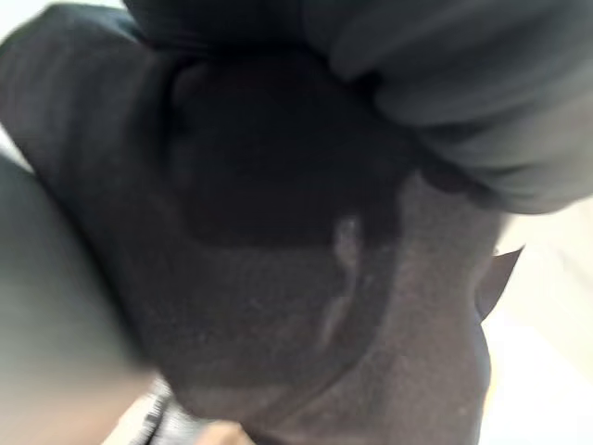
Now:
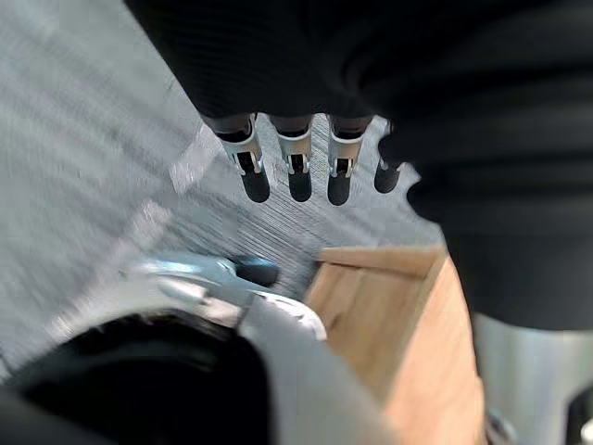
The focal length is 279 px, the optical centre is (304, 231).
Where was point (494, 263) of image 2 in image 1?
moved
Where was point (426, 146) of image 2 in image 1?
on the gripper
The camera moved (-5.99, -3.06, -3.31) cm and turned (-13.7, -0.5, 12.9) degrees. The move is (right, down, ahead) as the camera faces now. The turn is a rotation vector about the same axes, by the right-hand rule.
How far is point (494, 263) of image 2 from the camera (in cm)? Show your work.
Same point in image 1: it moved, so can't triangulate
Estimated depth ≈ 7.1 cm
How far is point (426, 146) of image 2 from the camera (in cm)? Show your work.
Same point in image 1: it moves with the camera, so can't triangulate
Estimated depth ≈ 5.8 cm
